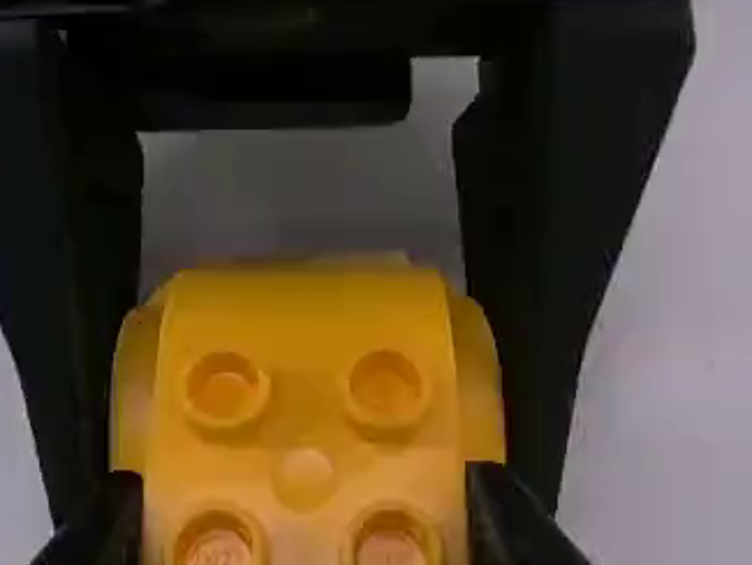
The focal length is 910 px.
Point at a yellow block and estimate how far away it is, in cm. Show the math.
Location: (304, 408)
Edges: (144, 495), (463, 495)
Span in the image = 463 - 144 = 319 px
True span ≈ 3.1 cm
Distance from the camera = focal length * true span / span in the image = 910 * 3.1 / 319 = 8.8 cm
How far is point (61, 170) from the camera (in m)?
0.111
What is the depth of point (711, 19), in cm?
21.0
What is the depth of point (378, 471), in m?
0.088
